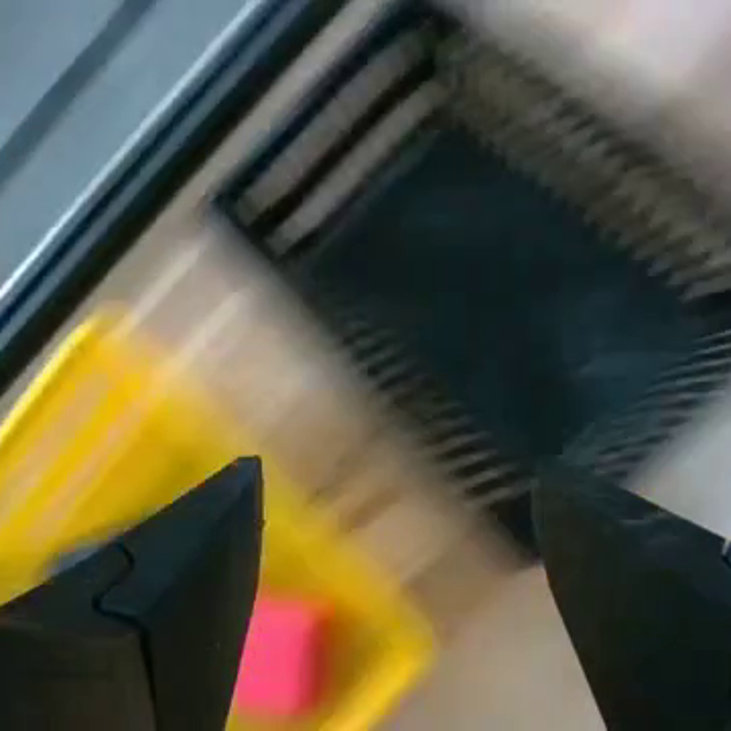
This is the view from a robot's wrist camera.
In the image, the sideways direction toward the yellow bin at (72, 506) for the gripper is left.
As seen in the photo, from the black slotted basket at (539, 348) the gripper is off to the left.
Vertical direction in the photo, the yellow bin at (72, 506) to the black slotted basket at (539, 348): up.
